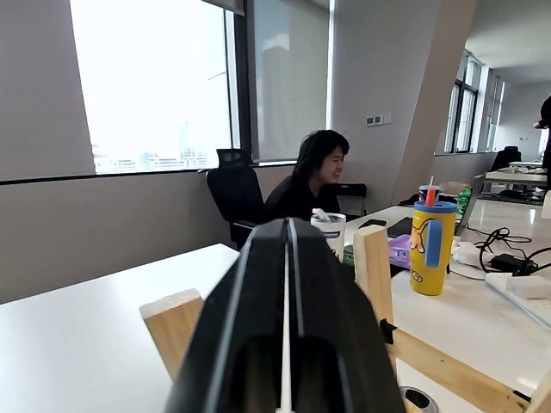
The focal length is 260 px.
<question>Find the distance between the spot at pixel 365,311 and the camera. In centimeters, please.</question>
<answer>Roughly 6.4 centimeters from the viewpoint.</answer>
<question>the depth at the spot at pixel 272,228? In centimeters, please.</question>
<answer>About 8.5 centimeters from the camera.</answer>
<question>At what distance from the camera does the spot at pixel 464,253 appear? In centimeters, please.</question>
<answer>Somewhere near 71.1 centimeters.</answer>
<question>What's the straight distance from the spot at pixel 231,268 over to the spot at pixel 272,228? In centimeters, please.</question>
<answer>Just about 2.1 centimeters.</answer>
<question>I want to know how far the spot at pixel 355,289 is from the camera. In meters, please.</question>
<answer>About 0.068 meters from the camera.</answer>
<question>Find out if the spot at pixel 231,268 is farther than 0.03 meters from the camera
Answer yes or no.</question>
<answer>yes</answer>
